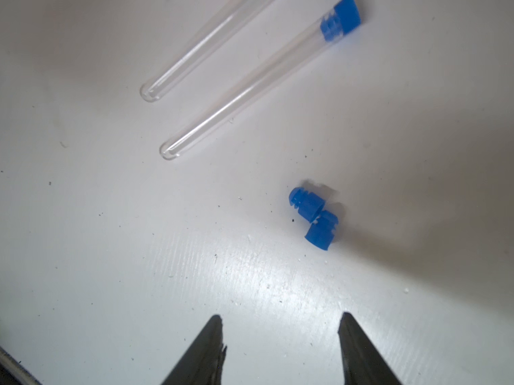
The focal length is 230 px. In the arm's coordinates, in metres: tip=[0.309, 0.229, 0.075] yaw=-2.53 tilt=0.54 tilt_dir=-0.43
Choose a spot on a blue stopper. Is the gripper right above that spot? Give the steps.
Blue stopper: at (319, 236)
Spot straight below the gripper: (305, 276)
Error right in the picture ~ 0.011 m
Error up in the picture ~ 0.029 m
Picture right, in the arm's axes = (cos(yaw), sin(yaw)) = (cos(-2.53), sin(-2.53)) = (-0.819, -0.574)
Picture up, in the arm's axes = (-sin(yaw), cos(yaw)) = (0.574, -0.819)
Move = error right * picture right + error up * picture up = 0.011 * (-0.819, -0.574) + 0.029 * (0.574, -0.819) = (0.008, -0.030) m
New position = tip + move = (0.309, 0.229) + (0.008, -0.030) = (0.317, 0.199) m
Distance to move = sqrt(0.008**2 + (-0.030)**2) = 0.031 m
Lined up (within 0.02 m)? 0.031 >= 0.02, so no
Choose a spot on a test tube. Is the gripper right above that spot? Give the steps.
Test tube: at (208, 43)
Spot straight below the gripper: (305, 276)
Error right in the picture ~ -0.075 m
Error up in the picture ~ 0.161 m
Picture right, in the arm's axes = (cos(yaw), sin(yaw)) = (cos(-2.53), sin(-2.53)) = (-0.819, -0.574)
Picture up, in the arm's axes = (-sin(yaw), cos(yaw)) = (0.574, -0.819)
Move = error right * picture right + error up * picture up = -0.075 * (-0.819, -0.574) + 0.161 * (0.574, -0.819) = (0.154, -0.089) m
New position = tip + move = (0.309, 0.229) + (0.154, -0.089) = (0.463, 0.140) m
Distance to move = sqrt(0.154**2 + (-0.089)**2) = 0.178 m
Lined up (within 0.02 m)? 0.178 >= 0.02, so no
